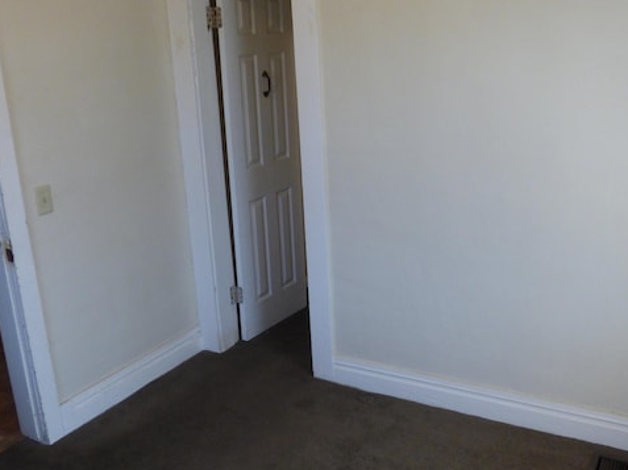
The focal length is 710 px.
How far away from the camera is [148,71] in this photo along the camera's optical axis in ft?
10.8

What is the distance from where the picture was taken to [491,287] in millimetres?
2907

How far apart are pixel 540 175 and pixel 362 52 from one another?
87 cm

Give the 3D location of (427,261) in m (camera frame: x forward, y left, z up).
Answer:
(3.02, -0.48, -0.11)

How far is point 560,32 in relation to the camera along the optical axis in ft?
8.20

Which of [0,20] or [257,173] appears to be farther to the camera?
[257,173]

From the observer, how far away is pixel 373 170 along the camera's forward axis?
3021mm

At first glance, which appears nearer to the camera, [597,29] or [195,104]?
[597,29]

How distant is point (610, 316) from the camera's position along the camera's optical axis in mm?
2690

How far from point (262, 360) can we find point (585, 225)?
5.89 feet

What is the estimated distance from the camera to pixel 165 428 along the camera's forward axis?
313 cm

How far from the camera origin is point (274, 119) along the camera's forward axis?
3.87 meters

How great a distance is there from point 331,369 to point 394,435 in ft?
1.79

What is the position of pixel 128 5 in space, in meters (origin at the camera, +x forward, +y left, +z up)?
(3.16, 0.82, 1.02)

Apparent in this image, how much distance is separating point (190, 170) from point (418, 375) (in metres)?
1.48

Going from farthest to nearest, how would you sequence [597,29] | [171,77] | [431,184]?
[171,77] → [431,184] → [597,29]

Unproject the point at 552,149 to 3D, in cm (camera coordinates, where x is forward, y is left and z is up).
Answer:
(262, -88, 32)

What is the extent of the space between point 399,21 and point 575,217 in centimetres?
101

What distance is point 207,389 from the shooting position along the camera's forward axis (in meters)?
3.44

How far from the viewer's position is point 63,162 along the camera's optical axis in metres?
2.97

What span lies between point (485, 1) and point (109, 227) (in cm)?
186

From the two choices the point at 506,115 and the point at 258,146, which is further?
the point at 258,146

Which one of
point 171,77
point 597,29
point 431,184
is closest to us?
point 597,29
